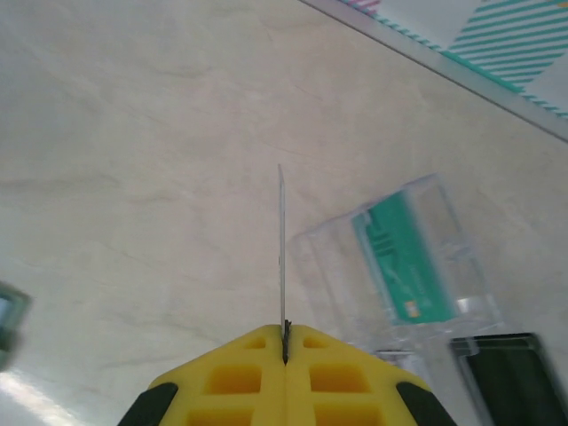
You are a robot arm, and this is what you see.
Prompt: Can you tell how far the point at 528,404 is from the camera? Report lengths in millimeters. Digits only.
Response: 197

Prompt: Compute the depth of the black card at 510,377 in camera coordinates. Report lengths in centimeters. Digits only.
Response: 20.1

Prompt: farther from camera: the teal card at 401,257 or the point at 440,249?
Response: point at 440,249

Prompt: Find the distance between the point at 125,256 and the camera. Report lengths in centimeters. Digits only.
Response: 31.4

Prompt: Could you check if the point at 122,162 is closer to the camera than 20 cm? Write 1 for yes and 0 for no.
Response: 0

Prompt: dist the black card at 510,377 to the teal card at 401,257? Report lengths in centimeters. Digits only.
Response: 9.1

